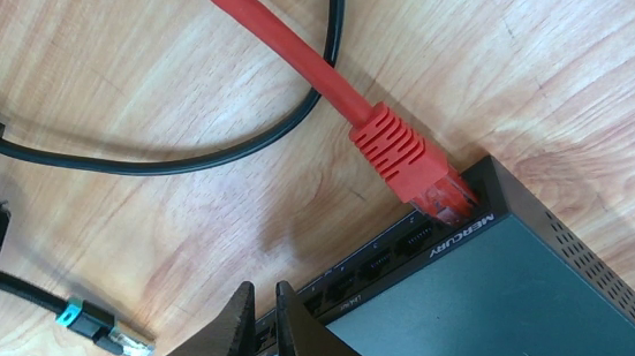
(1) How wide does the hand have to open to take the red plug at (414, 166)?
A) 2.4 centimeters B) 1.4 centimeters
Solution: B
